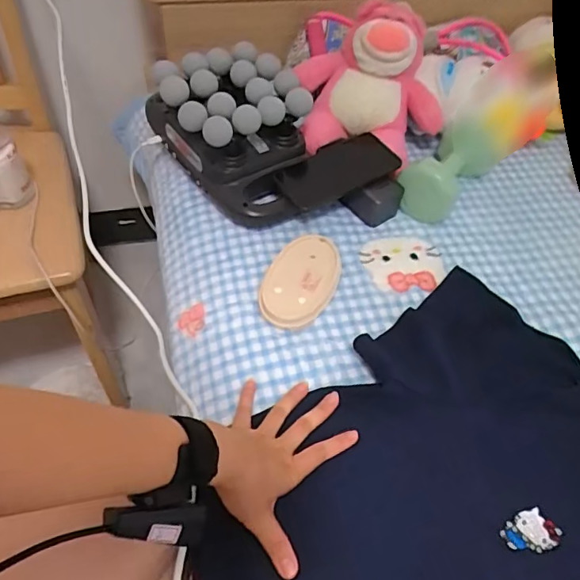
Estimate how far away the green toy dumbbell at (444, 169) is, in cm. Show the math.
Endpoints: (484, 130), (405, 214)
True span ≈ 15.8 cm
Span in pixels = √((484 - 405)² + (214 - 130)²) = 115 px
Focal length ≈ 510 px
Distance from the camera = focal length · true span / span in pixels = 510 · 15.8 / 115 = 70.1 cm
